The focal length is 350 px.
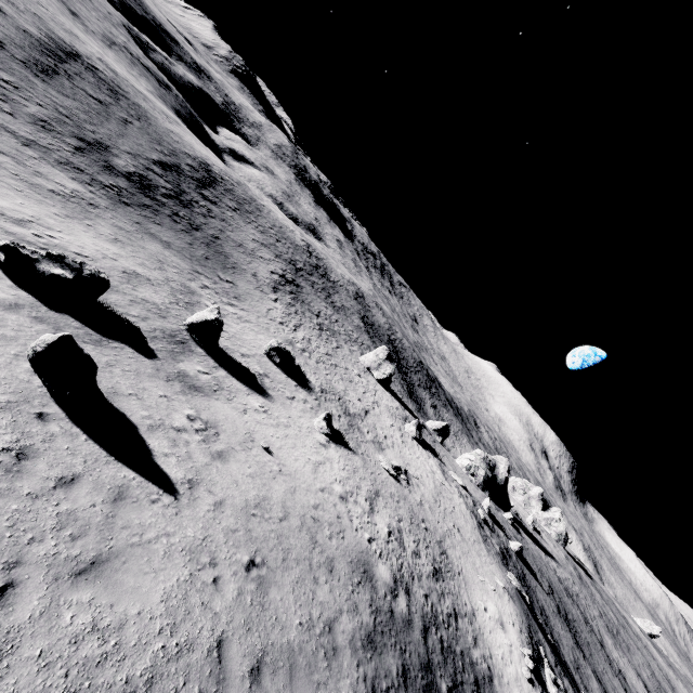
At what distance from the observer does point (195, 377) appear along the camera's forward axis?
652 inches

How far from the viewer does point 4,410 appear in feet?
25.6

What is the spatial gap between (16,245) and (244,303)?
966 inches

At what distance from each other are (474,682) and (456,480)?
1132 inches

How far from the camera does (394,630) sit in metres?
12.8

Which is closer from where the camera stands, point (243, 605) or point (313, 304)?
point (243, 605)

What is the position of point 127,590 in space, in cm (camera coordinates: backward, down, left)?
(-680, 479, 430)

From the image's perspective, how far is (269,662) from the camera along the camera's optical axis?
7965mm

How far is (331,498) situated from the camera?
17.0 m

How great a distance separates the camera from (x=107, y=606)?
6355 mm

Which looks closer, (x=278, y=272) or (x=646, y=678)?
(x=278, y=272)

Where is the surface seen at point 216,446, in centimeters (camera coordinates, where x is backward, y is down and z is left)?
(-1295, 374, 488)

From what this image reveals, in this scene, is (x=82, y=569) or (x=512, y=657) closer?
(x=82, y=569)

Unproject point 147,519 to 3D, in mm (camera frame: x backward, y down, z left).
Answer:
(-8305, 4139, 4762)

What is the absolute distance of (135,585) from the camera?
275 inches

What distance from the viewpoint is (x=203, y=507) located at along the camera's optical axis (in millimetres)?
9914

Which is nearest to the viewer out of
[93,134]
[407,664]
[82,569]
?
[82,569]

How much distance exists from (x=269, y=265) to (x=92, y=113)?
80.2 ft

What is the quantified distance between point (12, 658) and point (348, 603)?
929cm

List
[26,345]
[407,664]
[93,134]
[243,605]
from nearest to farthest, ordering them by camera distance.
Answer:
[243,605]
[26,345]
[407,664]
[93,134]

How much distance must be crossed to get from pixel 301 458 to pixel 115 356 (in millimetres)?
9803

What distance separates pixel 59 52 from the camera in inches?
1435

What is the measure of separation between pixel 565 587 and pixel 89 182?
81.9 m
